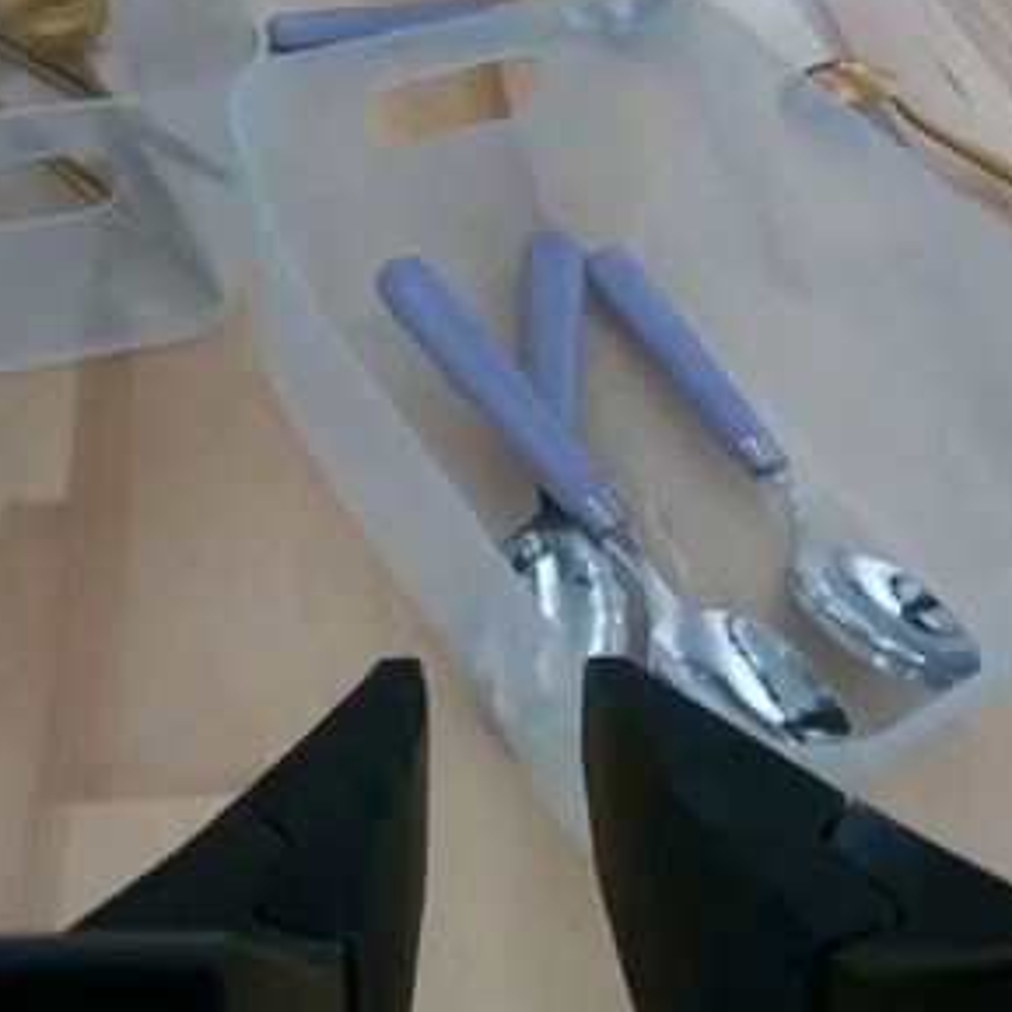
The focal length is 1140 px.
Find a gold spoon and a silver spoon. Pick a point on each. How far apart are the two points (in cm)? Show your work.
Gold spoon: at (866, 78), depth ≈ 45.4 cm
Silver spoon: at (719, 656), depth ≈ 25.5 cm
Offset across the image ≈ 23.5 cm
Depth offset = 45.4 - 25.5 = 19.9 cm
Total distance = sqrt(offset across the image^2 + depth offset^2) = sqrt(23.5^2 + 19.9^2) = 30.8 cm
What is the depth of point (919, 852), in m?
0.068
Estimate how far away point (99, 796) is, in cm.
23.9
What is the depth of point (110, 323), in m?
0.310
